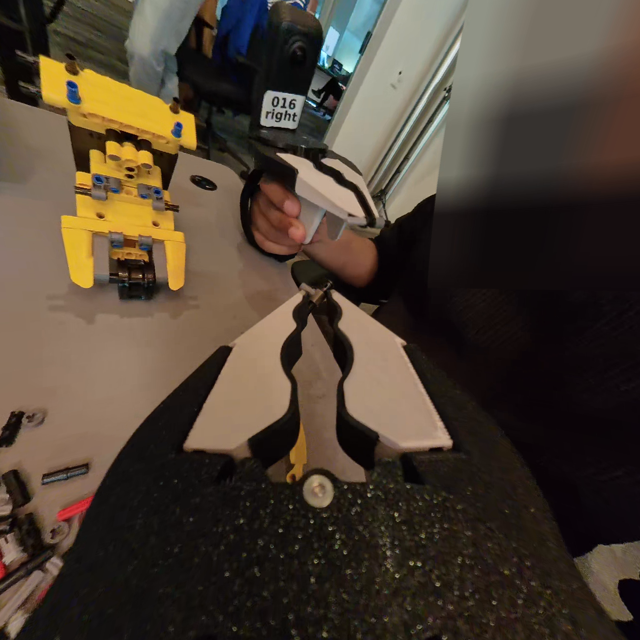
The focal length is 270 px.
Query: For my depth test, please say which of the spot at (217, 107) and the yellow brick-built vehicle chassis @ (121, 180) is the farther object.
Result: The spot at (217, 107).
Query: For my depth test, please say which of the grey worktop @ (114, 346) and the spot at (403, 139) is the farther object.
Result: The spot at (403, 139).
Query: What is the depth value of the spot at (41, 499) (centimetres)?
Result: 12 centimetres.
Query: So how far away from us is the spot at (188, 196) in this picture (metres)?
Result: 0.33 metres.
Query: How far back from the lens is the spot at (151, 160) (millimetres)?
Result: 168 millimetres.
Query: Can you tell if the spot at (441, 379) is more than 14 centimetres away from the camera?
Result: No.
